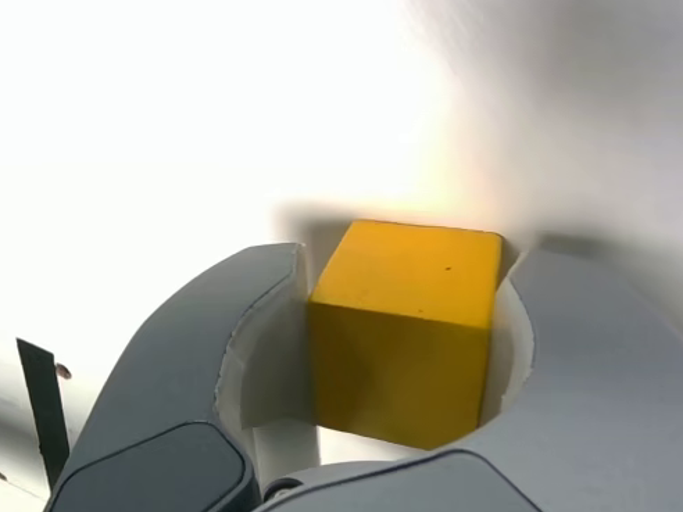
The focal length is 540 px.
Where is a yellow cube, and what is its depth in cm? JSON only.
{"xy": [404, 368], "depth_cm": 11.3}
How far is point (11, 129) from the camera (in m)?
0.175
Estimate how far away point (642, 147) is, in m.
0.116
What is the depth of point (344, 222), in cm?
15.2
